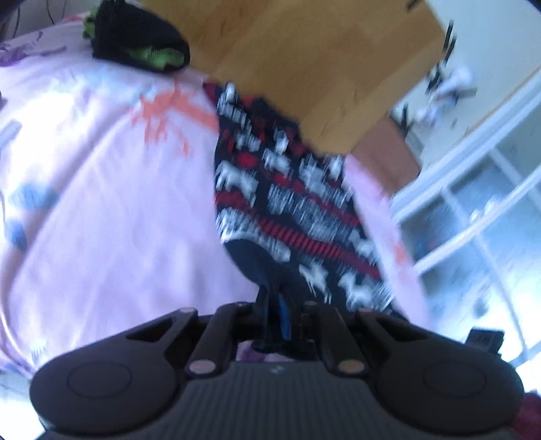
| the wooden board at (304, 68) observed depth | 50.7 cm |
| estimated depth of pixel (89, 249) | 12.9 cm |
| more remote of pixel (164, 62) and the pink bedsheet at (101, 202) | Pixel (164, 62) |
| the wooden board at (304, 68) distance from pixel (294, 110) | 11.9 cm |
| pixel (294, 110) range from camera | 59.4 cm |
| viewer distance to pixel (424, 247) | 81.8 cm |
| nearest pick (pixel (124, 312), pixel (119, 236)) | Pixel (124, 312) |
